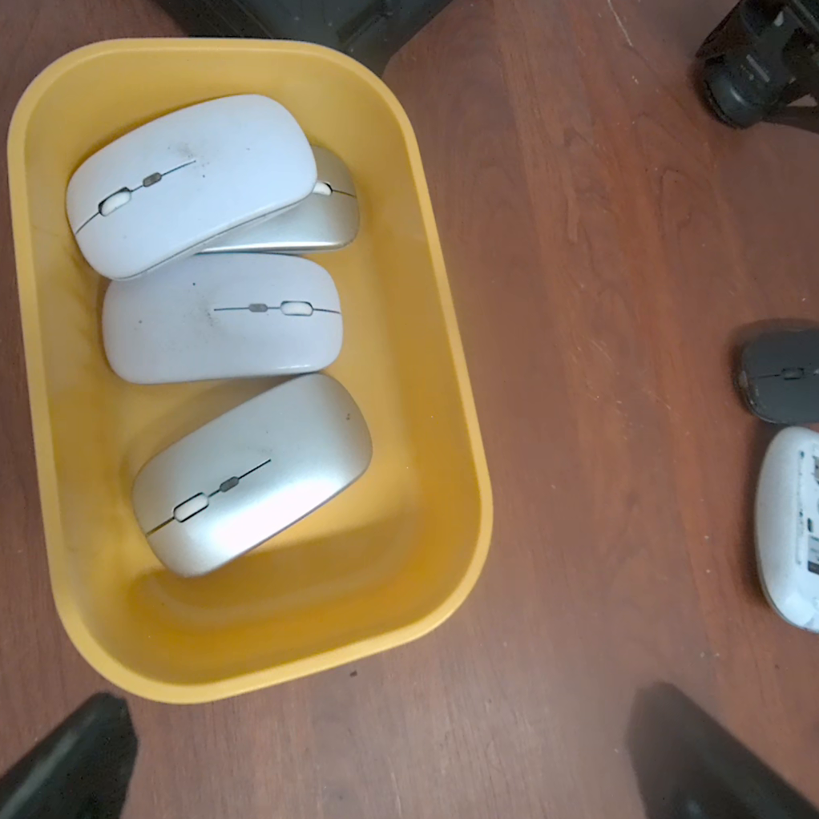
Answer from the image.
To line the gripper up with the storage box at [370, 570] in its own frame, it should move 9 millimeters left and 105 millimeters down.
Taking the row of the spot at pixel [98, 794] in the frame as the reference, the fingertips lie above it.
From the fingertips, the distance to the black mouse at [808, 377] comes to 377 millimeters.
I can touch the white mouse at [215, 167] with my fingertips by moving 75 millimeters left, 67 millimeters up and 190 millimeters forward.
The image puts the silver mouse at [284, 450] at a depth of 244 millimeters.
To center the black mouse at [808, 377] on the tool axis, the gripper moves 272 millimeters right and 57 millimeters down.
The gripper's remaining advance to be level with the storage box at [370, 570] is 142 millimeters.
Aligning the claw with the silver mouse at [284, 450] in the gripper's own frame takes 47 millimeters left and 42 millimeters down.
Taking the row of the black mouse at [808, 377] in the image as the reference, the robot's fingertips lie below it.
